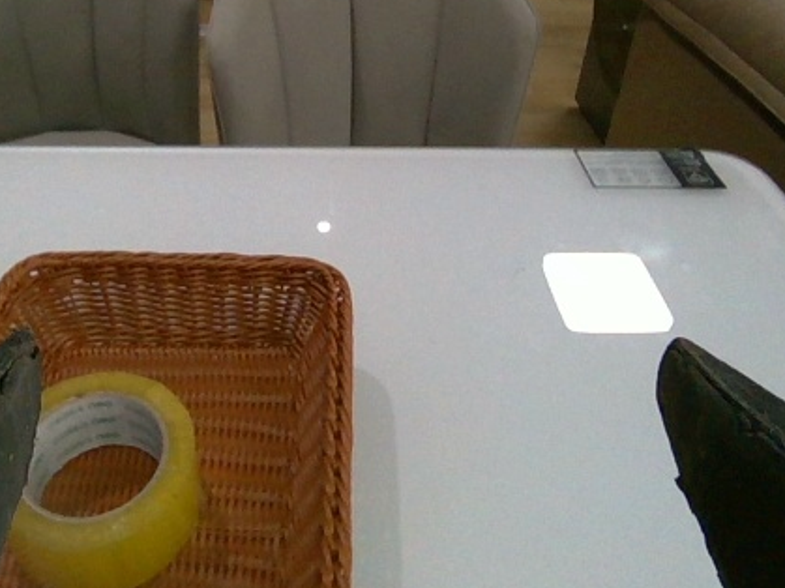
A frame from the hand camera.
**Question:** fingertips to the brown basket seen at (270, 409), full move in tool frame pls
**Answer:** 0.021 metres left, 0.299 metres down, 0.276 metres forward.

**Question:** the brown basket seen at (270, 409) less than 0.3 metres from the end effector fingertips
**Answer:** No.

